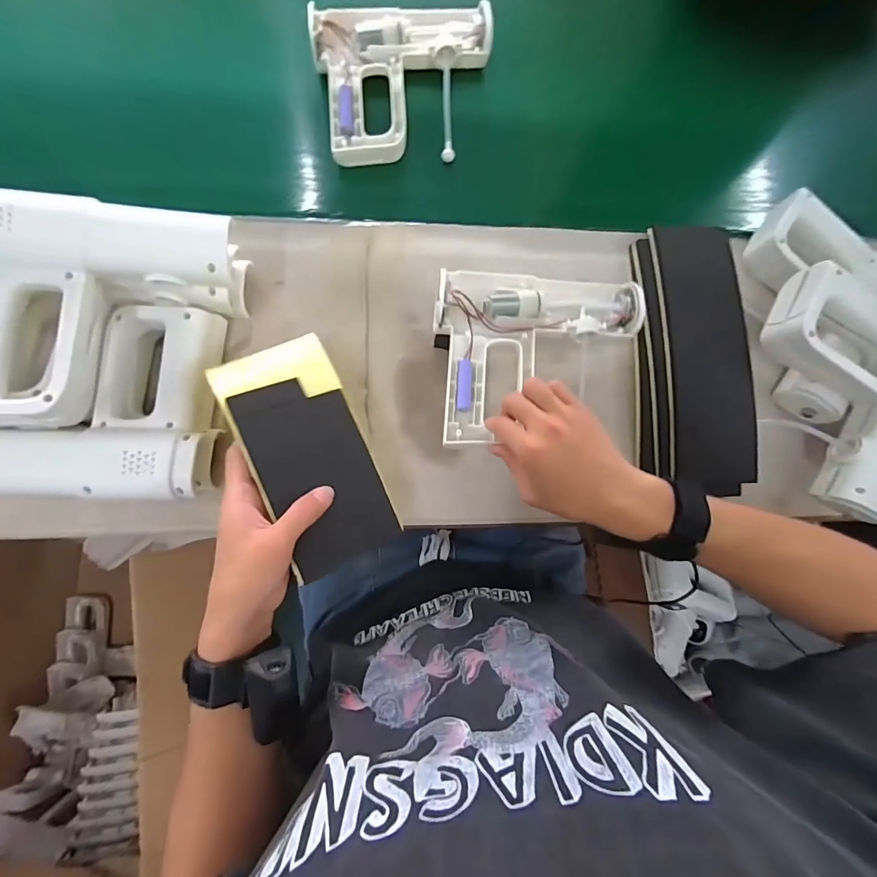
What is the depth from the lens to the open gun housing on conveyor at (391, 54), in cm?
50.4
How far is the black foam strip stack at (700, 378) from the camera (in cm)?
48.6
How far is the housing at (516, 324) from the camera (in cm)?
43.0
